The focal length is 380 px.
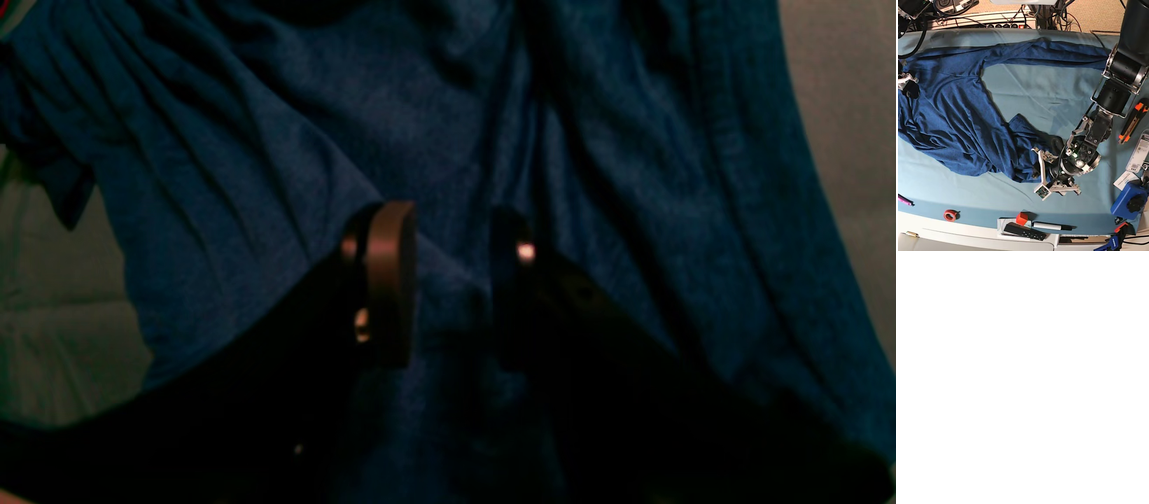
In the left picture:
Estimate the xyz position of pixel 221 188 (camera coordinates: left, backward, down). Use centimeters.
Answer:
(11.5, -19.3, -3.2)

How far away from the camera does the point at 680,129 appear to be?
123 mm

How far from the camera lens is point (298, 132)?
0.581 ft

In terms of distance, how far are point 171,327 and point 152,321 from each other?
0.014 meters

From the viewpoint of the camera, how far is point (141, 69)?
0.721ft

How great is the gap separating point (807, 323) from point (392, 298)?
11.8 cm

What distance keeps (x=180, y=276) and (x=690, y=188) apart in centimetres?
23.2

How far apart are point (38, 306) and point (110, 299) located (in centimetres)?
7.5

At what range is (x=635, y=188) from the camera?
123 millimetres

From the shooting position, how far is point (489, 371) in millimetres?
135

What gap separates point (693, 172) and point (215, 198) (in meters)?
0.210

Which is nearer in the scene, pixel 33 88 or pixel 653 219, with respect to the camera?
pixel 653 219

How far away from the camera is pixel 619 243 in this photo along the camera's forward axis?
0.127 meters

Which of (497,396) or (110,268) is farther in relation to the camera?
(110,268)

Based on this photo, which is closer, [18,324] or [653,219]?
[653,219]

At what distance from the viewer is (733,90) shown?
11.8 centimetres

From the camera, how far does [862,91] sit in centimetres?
11.0

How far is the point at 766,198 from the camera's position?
116 millimetres

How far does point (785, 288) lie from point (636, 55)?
0.086 meters

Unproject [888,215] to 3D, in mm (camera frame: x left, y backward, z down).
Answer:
(-124, -105, -11)

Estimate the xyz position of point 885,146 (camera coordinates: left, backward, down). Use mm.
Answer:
(-125, -107, -30)
